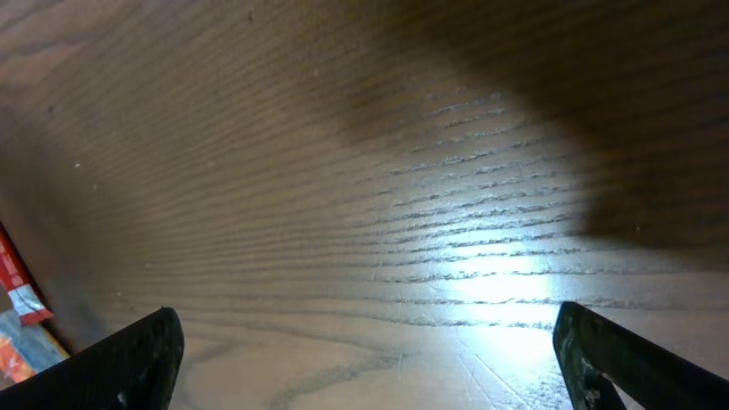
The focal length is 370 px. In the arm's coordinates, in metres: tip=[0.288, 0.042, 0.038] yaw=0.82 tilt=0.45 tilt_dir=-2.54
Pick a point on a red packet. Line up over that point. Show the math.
Red packet: pixel (31, 309)
Where the gripper would land: (422, 254)
Offset right in the picture ≈ -0.341 m
Offset up in the picture ≈ -0.129 m
Picture right, in the arm's axes = (cos(yaw), sin(yaw)) = (cos(0.82), sin(0.82)) = (0.682, 0.731)
Picture up, in the arm's axes = (-sin(yaw), cos(yaw)) = (-0.731, 0.682)
Move = offset right · picture right + offset up · picture up = -0.341 · (0.682, 0.731) + (-0.129) · (-0.731, 0.682) = (-0.138, -0.337) m
New position = tip + move = (0.288, 0.042) + (-0.138, -0.337) = (0.150, -0.295) m
Length of the move = √((-0.138)² + (-0.337)²) = 0.364 m
Lined up before the move (within 0.02 m)? 0.364 ≥ 0.02, so no
